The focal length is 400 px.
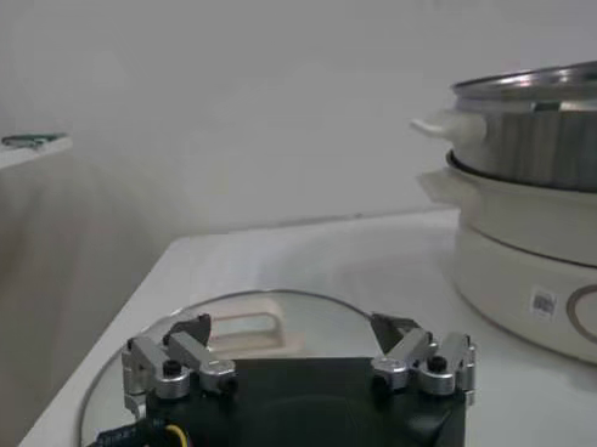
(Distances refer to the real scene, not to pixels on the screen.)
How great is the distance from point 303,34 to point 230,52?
119mm

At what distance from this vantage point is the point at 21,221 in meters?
0.732

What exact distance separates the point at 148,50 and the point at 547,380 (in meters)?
0.674

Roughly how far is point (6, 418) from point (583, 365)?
1.138 meters

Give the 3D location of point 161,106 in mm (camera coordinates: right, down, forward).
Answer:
(-234, -199, 665)

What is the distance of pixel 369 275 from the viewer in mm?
523

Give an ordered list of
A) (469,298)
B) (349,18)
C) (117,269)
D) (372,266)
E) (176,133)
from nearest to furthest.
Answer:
(469,298) < (372,266) < (349,18) < (176,133) < (117,269)

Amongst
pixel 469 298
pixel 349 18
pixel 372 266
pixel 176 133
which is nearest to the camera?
pixel 469 298

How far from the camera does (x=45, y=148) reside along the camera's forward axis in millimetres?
506

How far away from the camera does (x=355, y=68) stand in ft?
2.112

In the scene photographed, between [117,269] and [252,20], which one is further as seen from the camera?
[117,269]

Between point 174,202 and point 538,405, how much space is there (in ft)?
1.991

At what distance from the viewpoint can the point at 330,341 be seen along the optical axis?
394 mm

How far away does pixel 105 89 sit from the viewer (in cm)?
65.4

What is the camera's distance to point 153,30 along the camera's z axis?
2.048ft

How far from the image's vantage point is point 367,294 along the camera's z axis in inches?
18.83

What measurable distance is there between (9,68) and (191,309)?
21.25 inches

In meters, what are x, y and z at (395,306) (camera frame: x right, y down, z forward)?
(0.106, 0.092, 0.448)

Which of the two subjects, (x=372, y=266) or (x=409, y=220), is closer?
(x=372, y=266)

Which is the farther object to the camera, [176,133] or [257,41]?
[176,133]

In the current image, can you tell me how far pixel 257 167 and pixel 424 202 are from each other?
0.990ft

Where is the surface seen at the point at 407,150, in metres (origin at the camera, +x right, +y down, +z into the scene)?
(0.183, -0.124, 0.689)

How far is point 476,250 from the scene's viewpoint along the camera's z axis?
0.390m
